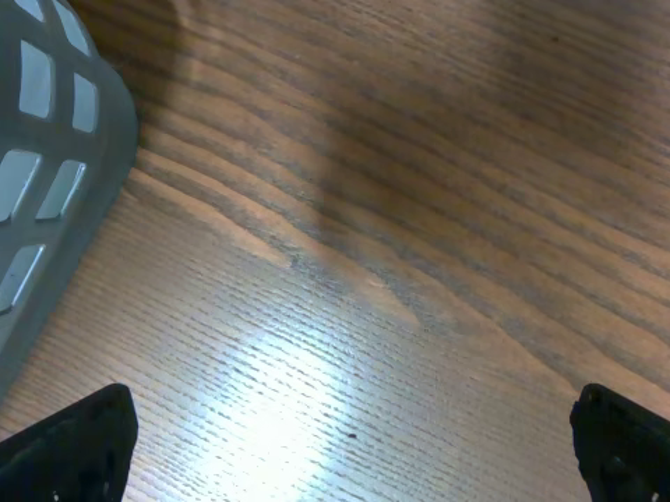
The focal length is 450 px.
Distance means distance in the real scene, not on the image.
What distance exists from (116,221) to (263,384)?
97mm

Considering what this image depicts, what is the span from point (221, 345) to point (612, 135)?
18.4cm

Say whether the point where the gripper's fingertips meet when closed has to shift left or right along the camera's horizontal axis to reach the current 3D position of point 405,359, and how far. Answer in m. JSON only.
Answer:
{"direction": "right", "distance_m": 0.028}

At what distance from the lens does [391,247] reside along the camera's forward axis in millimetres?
189

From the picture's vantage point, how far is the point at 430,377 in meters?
0.19

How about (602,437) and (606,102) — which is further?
(606,102)

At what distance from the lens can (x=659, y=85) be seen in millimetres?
173

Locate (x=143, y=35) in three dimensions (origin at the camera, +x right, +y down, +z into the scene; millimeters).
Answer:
(-83, -93, 197)

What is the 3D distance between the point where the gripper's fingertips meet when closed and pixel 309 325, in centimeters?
10.1

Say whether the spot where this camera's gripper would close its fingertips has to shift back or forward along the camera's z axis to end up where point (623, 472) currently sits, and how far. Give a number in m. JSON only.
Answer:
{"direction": "back", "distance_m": 0.017}

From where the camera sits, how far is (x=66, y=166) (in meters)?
0.14

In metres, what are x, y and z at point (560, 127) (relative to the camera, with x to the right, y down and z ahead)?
(0.091, -0.050, 0.178)

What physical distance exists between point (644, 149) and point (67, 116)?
8.09 inches

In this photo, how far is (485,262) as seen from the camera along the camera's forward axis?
0.607 ft

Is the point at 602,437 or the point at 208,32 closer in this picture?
the point at 602,437

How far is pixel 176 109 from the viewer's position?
0.20 m

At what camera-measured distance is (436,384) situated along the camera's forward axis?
0.19 metres

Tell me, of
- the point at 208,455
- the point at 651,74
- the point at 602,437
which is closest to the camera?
the point at 602,437

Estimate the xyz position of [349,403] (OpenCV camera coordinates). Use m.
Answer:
(0.006, 0.066, 0.195)

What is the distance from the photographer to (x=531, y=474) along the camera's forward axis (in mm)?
188

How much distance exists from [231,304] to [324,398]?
2.26 inches

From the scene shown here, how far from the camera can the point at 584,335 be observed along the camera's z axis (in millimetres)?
182

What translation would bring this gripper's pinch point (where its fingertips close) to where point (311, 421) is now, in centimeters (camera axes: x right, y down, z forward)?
(-1.2, 4.1, 10.3)

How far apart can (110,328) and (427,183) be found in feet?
0.51

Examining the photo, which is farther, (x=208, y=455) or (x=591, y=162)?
(x=208, y=455)

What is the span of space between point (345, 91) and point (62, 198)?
0.368 ft

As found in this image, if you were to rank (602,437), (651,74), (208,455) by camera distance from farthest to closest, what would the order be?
(208,455) → (651,74) → (602,437)
